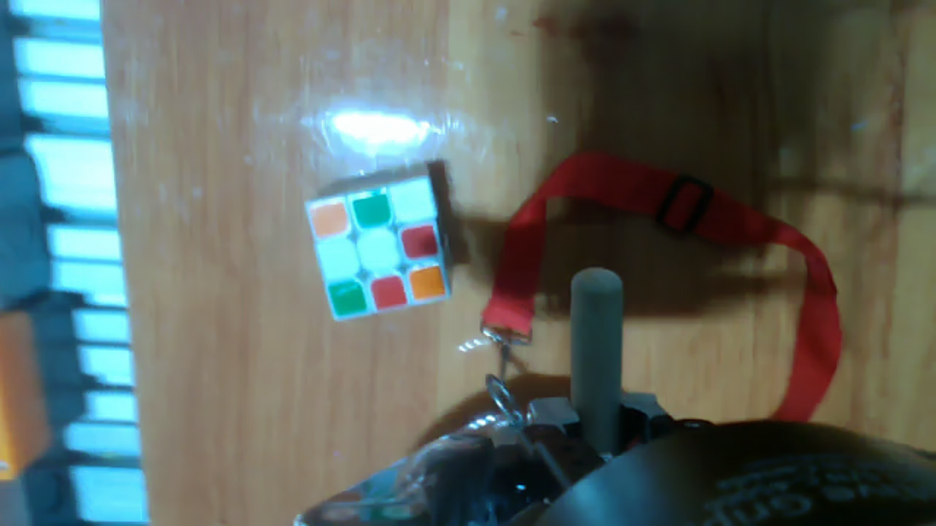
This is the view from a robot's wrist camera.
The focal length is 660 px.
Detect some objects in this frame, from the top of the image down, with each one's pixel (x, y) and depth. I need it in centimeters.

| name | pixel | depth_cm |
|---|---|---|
| red lanyard strap | [680, 203] | 33.8 |
| rubik's cube | [379, 249] | 29.0 |

